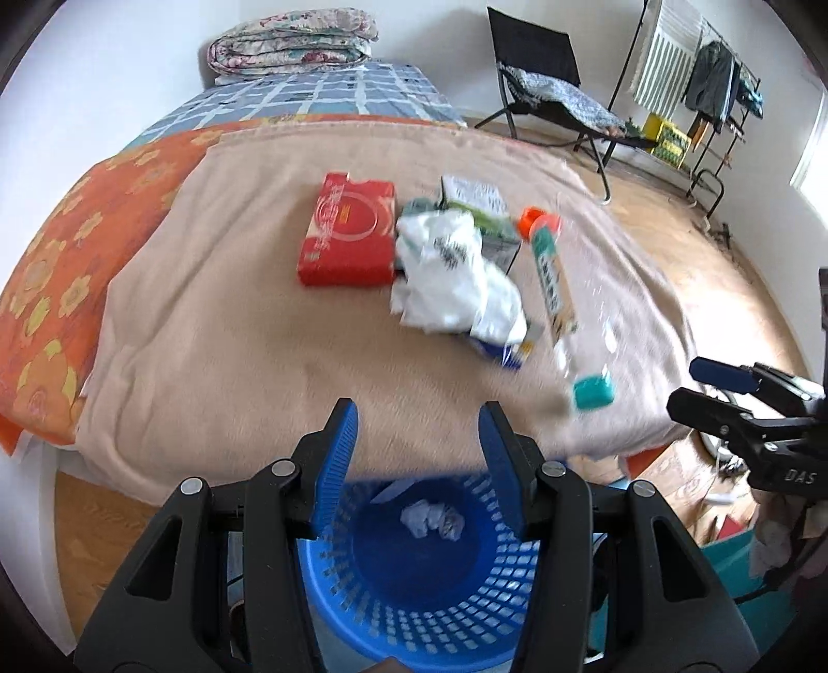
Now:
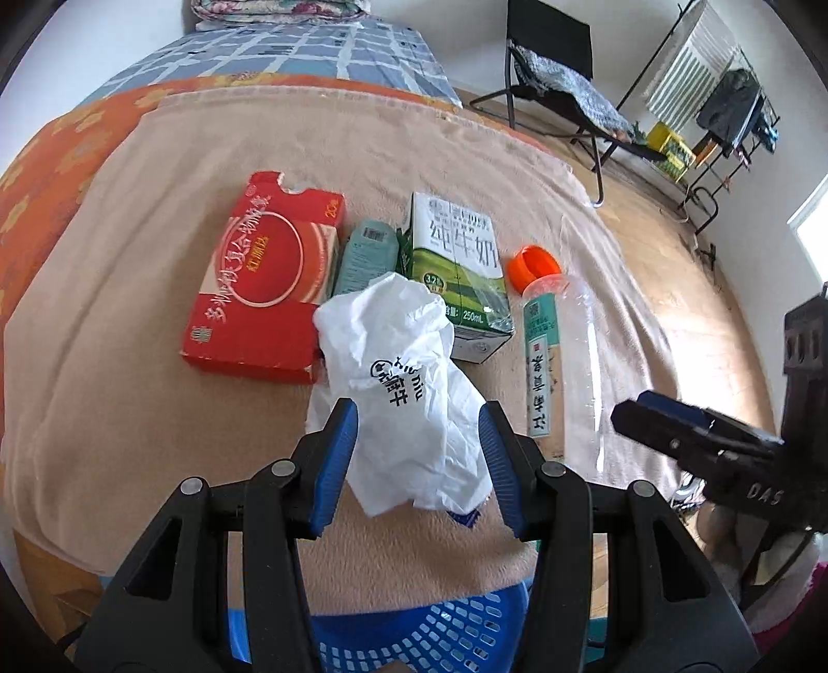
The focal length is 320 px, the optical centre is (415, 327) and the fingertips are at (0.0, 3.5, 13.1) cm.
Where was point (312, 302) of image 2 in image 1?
[388, 235]
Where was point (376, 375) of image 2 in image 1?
[437, 247]
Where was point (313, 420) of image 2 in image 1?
[396, 303]
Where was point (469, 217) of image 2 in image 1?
[482, 187]
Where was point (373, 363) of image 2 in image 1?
[435, 238]
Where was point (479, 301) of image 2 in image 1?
[495, 226]
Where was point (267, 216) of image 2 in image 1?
[345, 195]
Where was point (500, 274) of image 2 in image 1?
[508, 216]
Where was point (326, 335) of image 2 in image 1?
[405, 232]
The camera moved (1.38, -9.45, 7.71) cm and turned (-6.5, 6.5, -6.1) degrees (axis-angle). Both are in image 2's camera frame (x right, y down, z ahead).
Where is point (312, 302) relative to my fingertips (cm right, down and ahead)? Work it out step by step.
In image 1: (388, 235)
Lens distortion: small
Corrected for the turn = (388, 235) rotated by (6.5, -6.5, 6.1) degrees = (362, 188)
Disparity in y = 188 - 302 = -114 px
Pixels from centre = 188 - 327 = -139 px
Depth = (focal length * move down - pixels from centre * move ahead) / disparity = (320 * (-9.45) - (-139) * 7.71) / (-114) = (-3024 - (-1071.69)) / (-114) = -1952.31 / (-114) = 17.1 cm
Right of the camera ~ -5.7 cm
Down from the camera ~ -1.4 cm
From the fingertips = (right, down, depth) - fingertips = (-5.7, -1.4, 17.1) - (0.0, 3.5, 13.1) = (-5.7, -4.9, 4.0) cm
If I closed now, would that point be between the fingertips? no
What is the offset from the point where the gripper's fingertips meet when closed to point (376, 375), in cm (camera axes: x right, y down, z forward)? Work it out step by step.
In image 1: (437, 247)
Lens distortion: small
Corrected for the turn = (437, 247) rotated by (6.5, -6.5, 6.1) degrees = (411, 208)
Disparity in y = 208 - 375 = -167 px
Pixels from centre = 208 - 327 = -119 px
Depth = (focal length * move down - pixels from centre * move ahead) / disparity = (320 * (-9.45) - (-119) * 7.71) / (-167) = (-3024 - (-917.49)) / (-167) = -2106.51 / (-167) = 12.6 cm
Right of the camera = (x - centre x) * depth / focal length = (376 - 415) * 12.6 / 320 = -1.5 cm
Down from the camera = (y - centre y) * depth / focal length = (375 - 327) * 12.6 / 320 = 1.9 cm
From the fingertips = (right, down, depth) - fingertips = (-1.5, 1.9, 12.6) - (0.0, 3.5, 13.1) = (-1.5, -1.6, -0.5) cm
If I closed now, would that point be between the fingertips? maybe
